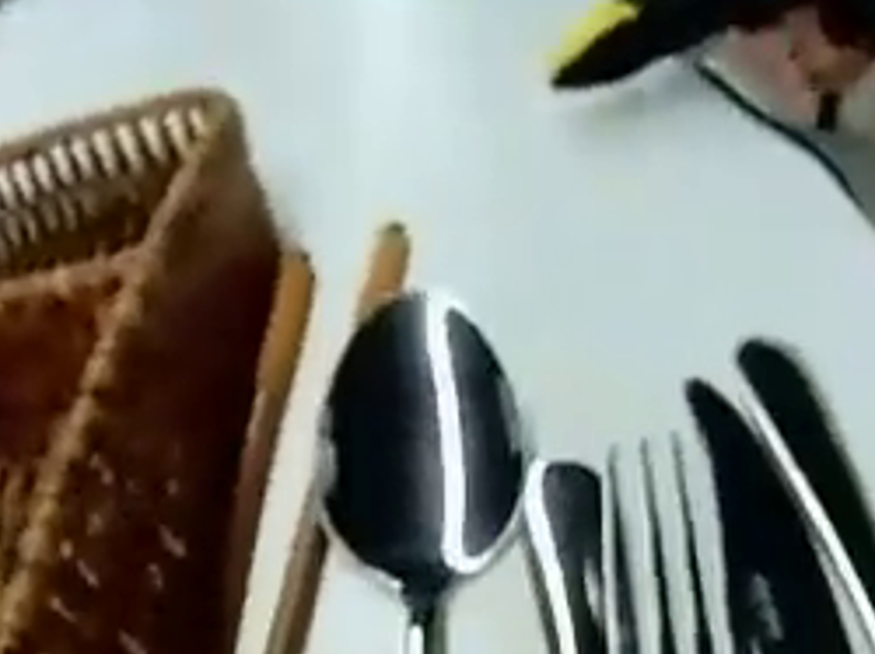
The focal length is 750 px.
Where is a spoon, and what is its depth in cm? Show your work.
Pixel: (421, 414)
Endpoints: (327, 514), (516, 514)
Size in pixels = 516 − 327 = 189 px
Actual size ≈ 3.5 cm
Distance = focal length × actual size ÷ size in pixels = 750 × 3.5 ÷ 189 = 13.9 cm
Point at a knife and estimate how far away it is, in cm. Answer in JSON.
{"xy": [785, 617], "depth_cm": 11.5}
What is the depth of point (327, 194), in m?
0.255
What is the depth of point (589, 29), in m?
0.242
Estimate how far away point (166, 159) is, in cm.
23.6
